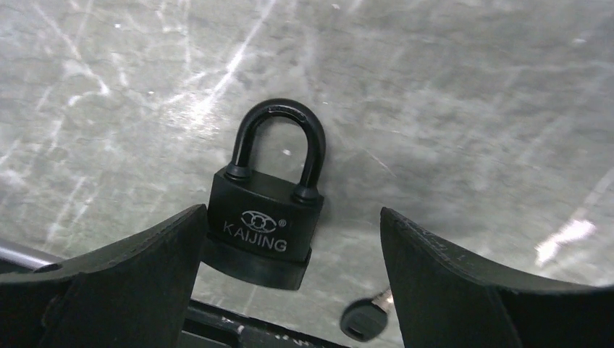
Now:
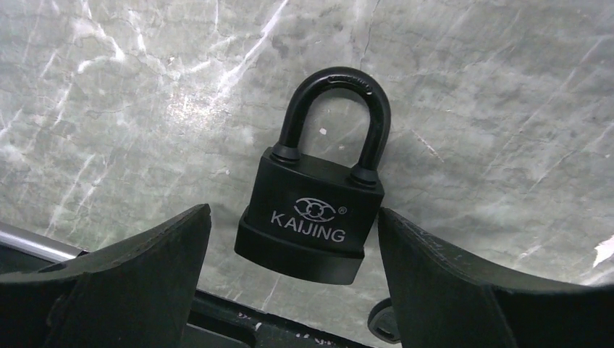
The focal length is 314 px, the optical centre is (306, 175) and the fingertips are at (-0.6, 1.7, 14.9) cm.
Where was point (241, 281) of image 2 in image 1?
[223, 288]
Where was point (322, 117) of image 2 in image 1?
[285, 140]
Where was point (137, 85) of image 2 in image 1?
[122, 116]
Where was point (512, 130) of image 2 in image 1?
[452, 147]
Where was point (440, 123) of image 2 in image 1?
[389, 143]
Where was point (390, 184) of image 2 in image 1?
[348, 197]
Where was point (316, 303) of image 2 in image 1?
[292, 306]
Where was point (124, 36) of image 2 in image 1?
[108, 74]
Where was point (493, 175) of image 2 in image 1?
[440, 187]
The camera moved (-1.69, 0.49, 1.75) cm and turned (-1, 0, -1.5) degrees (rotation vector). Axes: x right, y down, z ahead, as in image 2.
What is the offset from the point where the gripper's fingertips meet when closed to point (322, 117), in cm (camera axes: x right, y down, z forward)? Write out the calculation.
In image 1: (285, 140)
Lens distortion: small
Corrected for the turn = (285, 140) rotated by (1, 0, 1.5) degrees = (286, 134)
Parallax in x = 286 - 322 = -36 px
Pixels from centre = 286 - 306 = -20 px
Depth = (focal length * move right - pixels from centre * move ahead) / parallax = (314 * (-1.69) - (-20) * 1.75) / (-36) = (-530.66 - (-35)) / (-36) = -495.66 / (-36) = 13.8 cm
Right of the camera = (x - centre x) * depth / focal length = (322 - 306) * 13.8 / 314 = 0.7 cm
Down from the camera = (y - centre y) * depth / focal length = (117 - 175) * 13.8 / 314 = -2.5 cm
Offset = (right, down, depth) - fingertips = (0.7, -2.5, 13.8) - (-0.6, 1.7, 14.9) = (1.3, -4.2, -1.1) cm
Between the fingers? no
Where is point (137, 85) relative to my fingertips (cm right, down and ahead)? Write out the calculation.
In image 1: (122, 116)
Lens distortion: small
Corrected for the turn = (122, 116) rotated by (1, 0, 1.5) degrees = (123, 105)
Parallax in y = 105 - 85 = 20 px
Pixels from centre = 105 - 175 = -70 px
Depth = (focal length * move down - pixels from centre * move ahead) / parallax = (314 * 0.49 - (-70) * 1.75) / 20 = (153.86 - (-122.5)) / 20 = 276.36 / 20 = 13.8 cm
Right of the camera = (x - centre x) * depth / focal length = (137 - 306) * 13.8 / 314 = -7.4 cm
Down from the camera = (y - centre y) * depth / focal length = (85 - 175) * 13.8 / 314 = -4.0 cm
Offset = (right, down, depth) - fingertips = (-7.4, -4.0, 13.8) - (-0.6, 1.7, 14.9) = (-6.8, -5.7, -1.1) cm
Between the fingers? no
